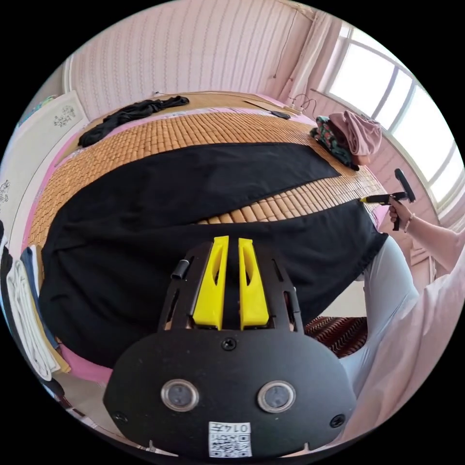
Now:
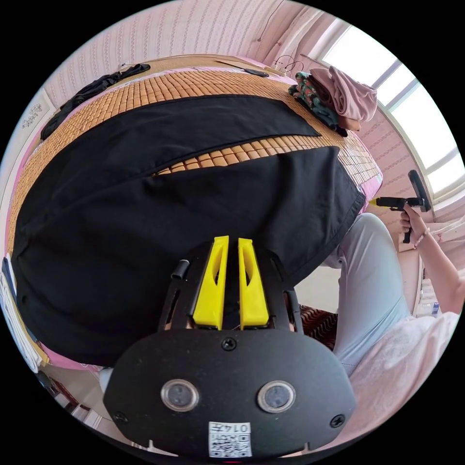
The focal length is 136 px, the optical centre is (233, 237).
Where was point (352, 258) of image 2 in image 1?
[371, 269]
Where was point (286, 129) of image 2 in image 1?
[319, 173]
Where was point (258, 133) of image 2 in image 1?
[300, 180]
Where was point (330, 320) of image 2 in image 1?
[357, 324]
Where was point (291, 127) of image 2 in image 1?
[321, 171]
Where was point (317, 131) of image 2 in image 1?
[337, 171]
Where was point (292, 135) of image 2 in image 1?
[323, 178]
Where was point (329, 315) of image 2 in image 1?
[356, 319]
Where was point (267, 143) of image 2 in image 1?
[310, 187]
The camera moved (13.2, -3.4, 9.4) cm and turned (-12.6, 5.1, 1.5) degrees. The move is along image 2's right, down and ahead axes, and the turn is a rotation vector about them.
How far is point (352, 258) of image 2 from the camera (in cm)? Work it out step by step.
Same point in image 1: (371, 269)
Lens distortion: too large to triangulate
Estimated depth ≈ 28.7 cm
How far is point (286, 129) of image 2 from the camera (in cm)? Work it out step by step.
Same point in image 1: (319, 173)
Lens distortion: too large to triangulate
Estimated depth ≈ 30.5 cm
